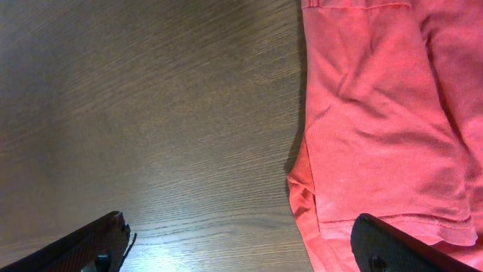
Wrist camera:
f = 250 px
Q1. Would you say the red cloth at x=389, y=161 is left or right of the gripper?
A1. right

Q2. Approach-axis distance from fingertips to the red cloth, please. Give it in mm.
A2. 94

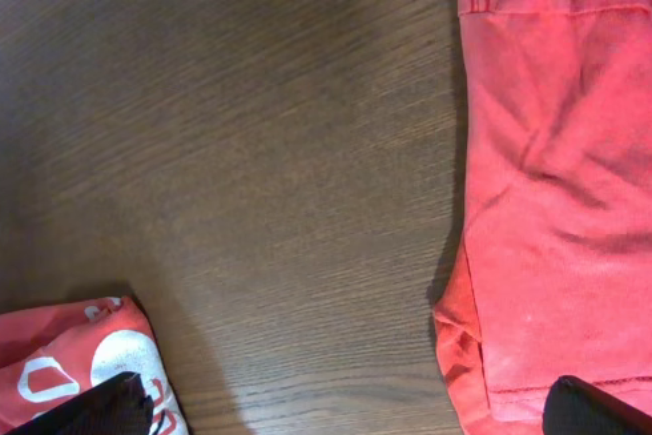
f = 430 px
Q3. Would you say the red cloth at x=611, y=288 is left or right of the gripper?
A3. right

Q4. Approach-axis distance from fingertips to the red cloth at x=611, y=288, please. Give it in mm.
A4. 94

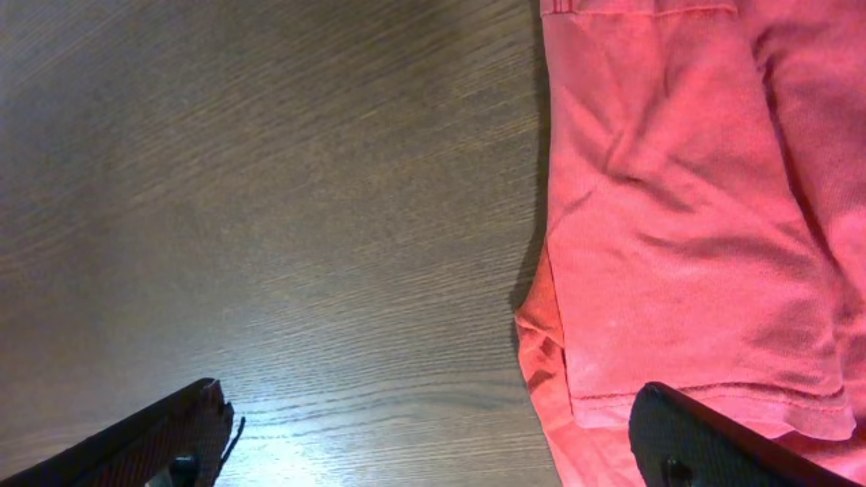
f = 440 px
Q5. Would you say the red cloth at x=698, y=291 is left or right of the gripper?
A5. right

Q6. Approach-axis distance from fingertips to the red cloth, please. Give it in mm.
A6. 94

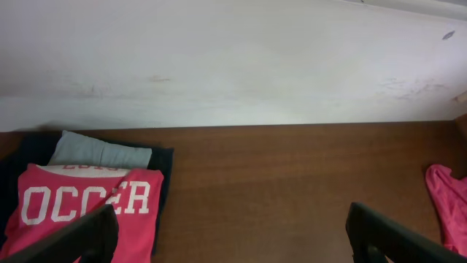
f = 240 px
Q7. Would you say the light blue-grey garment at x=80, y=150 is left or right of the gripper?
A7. left

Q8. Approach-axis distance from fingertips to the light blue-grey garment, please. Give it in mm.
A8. 271

